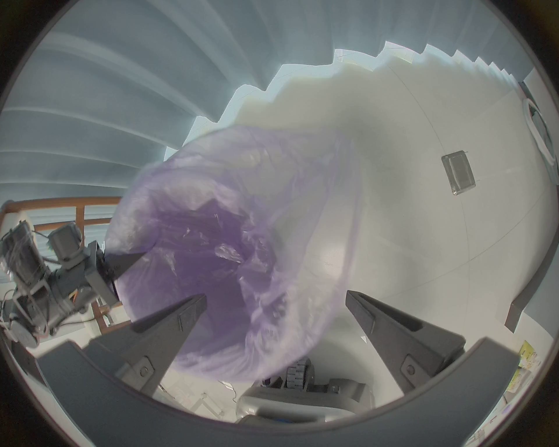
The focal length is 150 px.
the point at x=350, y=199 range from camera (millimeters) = 363
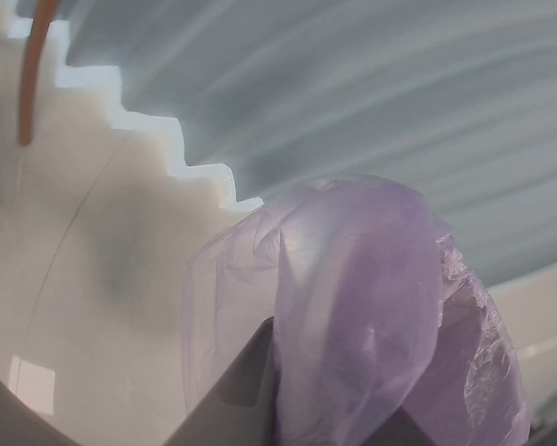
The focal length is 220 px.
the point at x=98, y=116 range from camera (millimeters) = 410
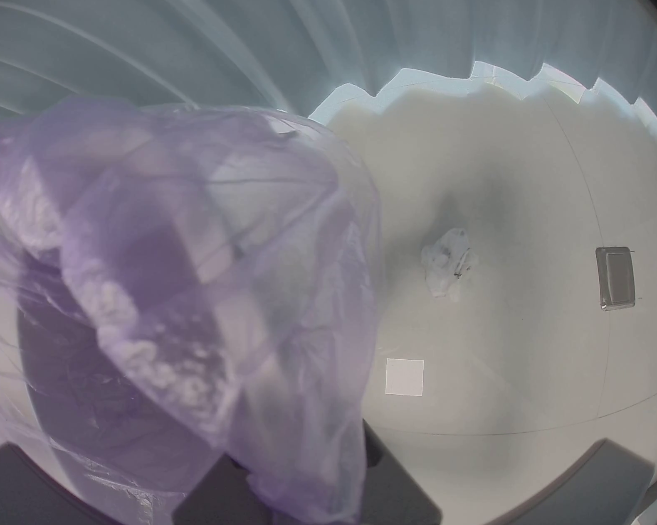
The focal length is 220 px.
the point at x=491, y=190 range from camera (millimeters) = 347
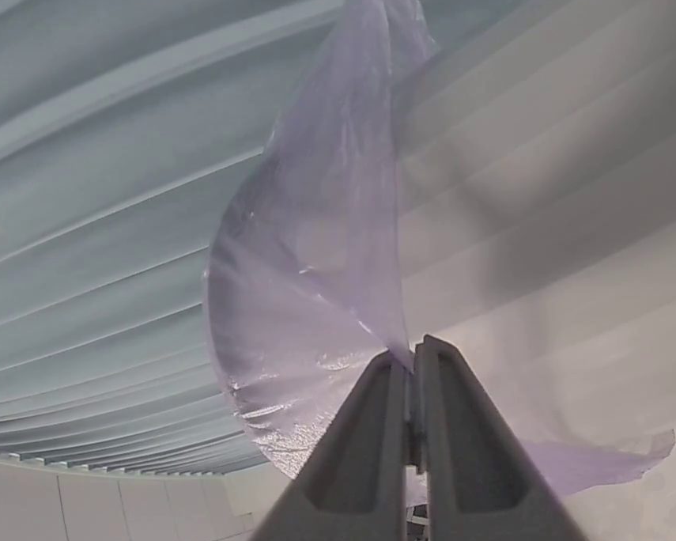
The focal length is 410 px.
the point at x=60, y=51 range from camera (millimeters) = 450
